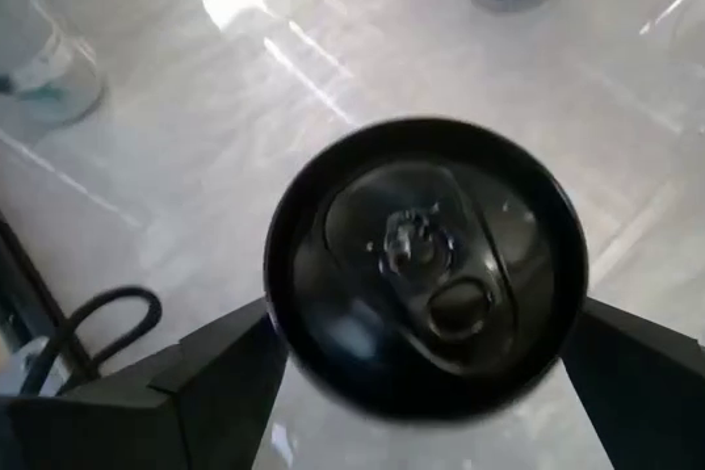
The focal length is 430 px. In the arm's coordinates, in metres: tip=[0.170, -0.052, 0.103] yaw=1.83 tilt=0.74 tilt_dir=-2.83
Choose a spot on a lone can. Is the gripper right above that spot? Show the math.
Lone can: at (427, 267)
Going straight down, the gripper lands at: (429, 311)
Offset right in the picture: about -0.002 m
Offset up in the picture: about 0.005 m
Picture right, in the arm's axes = (cos(yaw), sin(yaw)) = (cos(1.83), sin(1.83)) = (-0.256, 0.967)
Picture up, in the arm's axes = (-sin(yaw), cos(yaw)) = (-0.967, -0.256)
Move = offset right * picture right + offset up * picture up = -0.002 * (-0.256, 0.967) + 0.005 * (-0.967, -0.256) = (-0.004, -0.003) m
New position = tip + move = (0.170, -0.052) + (-0.004, -0.003) = (0.166, -0.055) m
Length of the move = sqrt((-0.004)^2 + (-0.003)^2) = 0.005 m
Lined up (within 0.02 m)? 0.005 < 0.02, so yes
